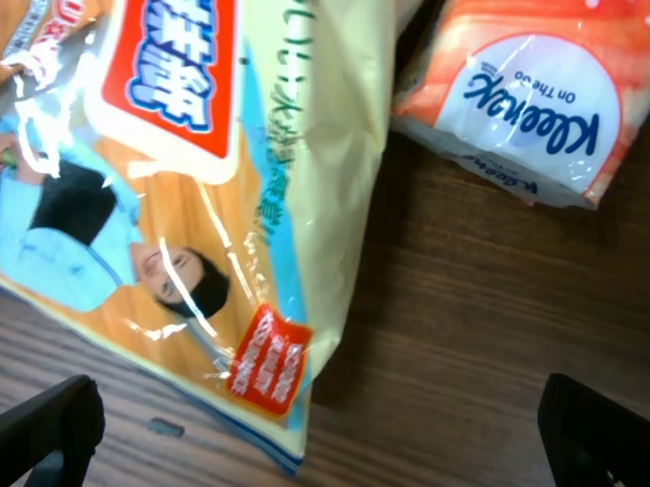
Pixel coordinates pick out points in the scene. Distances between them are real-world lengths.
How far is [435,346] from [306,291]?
53mm

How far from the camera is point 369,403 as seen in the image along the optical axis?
0.140 m

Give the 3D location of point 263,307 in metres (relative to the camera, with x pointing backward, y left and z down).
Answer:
(-0.107, 0.015, 0.016)

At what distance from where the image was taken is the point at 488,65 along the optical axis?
90 millimetres

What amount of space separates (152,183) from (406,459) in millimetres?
115

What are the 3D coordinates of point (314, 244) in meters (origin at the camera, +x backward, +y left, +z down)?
(-0.100, 0.002, 0.000)

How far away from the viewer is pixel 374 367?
13.8 centimetres

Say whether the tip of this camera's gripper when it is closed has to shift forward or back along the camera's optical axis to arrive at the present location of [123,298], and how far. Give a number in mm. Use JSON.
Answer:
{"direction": "forward", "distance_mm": 18}

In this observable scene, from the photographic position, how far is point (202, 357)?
110 millimetres

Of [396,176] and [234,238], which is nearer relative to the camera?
[234,238]

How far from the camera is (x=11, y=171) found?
118mm

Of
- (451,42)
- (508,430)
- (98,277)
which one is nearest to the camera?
(451,42)

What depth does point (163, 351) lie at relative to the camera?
11.3 cm

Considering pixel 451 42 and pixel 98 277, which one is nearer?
pixel 451 42

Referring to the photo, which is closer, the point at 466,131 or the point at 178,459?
the point at 466,131

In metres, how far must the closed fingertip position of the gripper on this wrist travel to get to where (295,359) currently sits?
0.015

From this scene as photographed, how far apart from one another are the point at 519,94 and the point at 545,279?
0.196 feet

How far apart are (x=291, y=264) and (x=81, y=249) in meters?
0.058

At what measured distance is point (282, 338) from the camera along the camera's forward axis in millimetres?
108

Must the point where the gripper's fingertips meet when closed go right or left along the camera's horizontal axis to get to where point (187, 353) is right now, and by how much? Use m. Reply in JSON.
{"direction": "left", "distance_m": 0.033}

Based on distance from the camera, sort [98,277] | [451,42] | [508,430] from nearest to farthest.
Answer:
[451,42] → [98,277] → [508,430]

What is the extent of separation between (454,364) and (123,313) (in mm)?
96

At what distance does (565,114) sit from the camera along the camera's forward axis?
0.295 ft

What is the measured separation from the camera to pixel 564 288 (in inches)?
4.99

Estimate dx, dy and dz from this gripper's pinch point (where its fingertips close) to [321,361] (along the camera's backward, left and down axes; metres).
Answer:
(-0.015, -0.001, -0.004)

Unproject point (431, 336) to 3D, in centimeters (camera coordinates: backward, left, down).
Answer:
(-13.4, -3.2, 2.8)

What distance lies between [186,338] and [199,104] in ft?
0.190
